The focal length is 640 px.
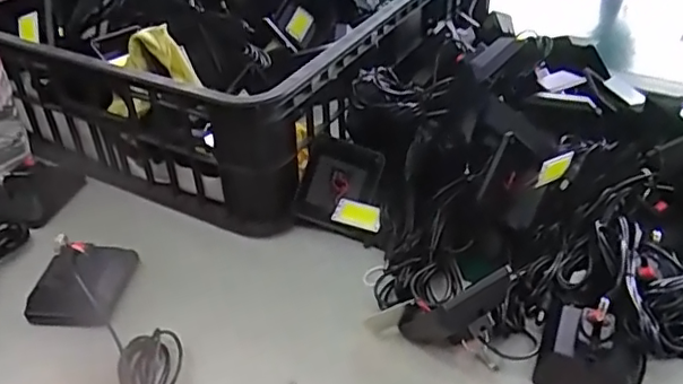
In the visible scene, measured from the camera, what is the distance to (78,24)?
696mm

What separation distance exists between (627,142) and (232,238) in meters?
0.40

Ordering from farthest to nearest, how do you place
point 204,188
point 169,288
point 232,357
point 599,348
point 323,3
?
point 323,3 > point 204,188 > point 169,288 > point 232,357 > point 599,348

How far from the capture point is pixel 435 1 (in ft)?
2.52

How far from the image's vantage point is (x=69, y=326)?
0.49m

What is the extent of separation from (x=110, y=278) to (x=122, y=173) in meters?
0.17

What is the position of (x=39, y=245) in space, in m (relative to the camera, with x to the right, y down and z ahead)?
(-0.274, 0.049, 0.583)

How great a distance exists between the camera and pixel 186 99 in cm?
51.2

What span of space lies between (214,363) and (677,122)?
0.50 metres

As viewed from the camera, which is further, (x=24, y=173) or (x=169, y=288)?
(x=24, y=173)

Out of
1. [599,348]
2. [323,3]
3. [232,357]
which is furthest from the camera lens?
[323,3]

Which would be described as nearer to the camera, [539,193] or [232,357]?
[232,357]

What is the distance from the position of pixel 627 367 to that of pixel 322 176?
292mm

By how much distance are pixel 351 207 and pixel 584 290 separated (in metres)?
0.20

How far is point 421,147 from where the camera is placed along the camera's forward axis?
1.927ft

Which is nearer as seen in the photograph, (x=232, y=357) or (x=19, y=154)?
(x=232, y=357)

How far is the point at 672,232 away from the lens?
1.808 ft

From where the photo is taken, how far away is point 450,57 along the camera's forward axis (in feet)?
2.12

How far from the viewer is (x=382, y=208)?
564 millimetres

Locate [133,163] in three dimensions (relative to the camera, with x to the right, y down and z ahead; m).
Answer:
(-0.202, -0.028, 0.626)

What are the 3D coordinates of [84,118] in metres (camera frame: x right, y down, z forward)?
(-0.246, -0.071, 0.616)

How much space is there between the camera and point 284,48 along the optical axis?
2.381 ft

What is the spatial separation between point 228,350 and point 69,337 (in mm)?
126
